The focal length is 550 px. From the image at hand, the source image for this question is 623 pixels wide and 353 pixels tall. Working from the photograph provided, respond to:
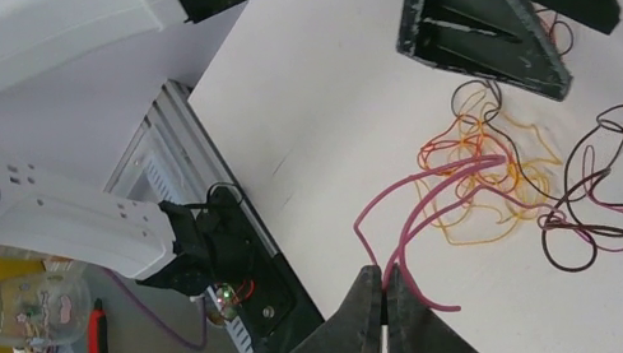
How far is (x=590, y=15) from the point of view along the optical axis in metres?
0.32

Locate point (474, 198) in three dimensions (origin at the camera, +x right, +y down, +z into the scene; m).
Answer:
(0.152, 0.020, 0.494)

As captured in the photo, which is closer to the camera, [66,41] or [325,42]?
[66,41]

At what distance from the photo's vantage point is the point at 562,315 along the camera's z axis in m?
0.43

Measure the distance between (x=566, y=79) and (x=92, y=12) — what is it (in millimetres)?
250

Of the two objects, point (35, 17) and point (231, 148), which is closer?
point (35, 17)

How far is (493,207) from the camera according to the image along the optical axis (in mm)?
480

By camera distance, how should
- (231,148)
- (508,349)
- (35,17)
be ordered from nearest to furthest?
(35,17), (508,349), (231,148)

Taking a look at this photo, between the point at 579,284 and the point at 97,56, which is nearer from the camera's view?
the point at 579,284

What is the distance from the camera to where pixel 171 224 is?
1.979 ft

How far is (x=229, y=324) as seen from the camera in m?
0.70

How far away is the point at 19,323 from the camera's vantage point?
871 mm

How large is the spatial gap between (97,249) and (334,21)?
0.35m

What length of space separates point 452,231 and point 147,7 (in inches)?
12.67

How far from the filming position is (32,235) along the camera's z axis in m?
0.47

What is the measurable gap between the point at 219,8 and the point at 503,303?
1.081 feet

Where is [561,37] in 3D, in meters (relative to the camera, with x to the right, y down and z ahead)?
(0.217, -0.121, 0.457)

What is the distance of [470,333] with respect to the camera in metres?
0.48

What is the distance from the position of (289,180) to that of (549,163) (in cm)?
30.8

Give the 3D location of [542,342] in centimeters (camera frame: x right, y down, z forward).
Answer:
(19.5, 14.0, 43.5)

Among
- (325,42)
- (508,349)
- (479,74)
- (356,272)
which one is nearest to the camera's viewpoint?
(479,74)

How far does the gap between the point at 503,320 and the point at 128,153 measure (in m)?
0.65

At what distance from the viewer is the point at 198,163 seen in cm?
78.2
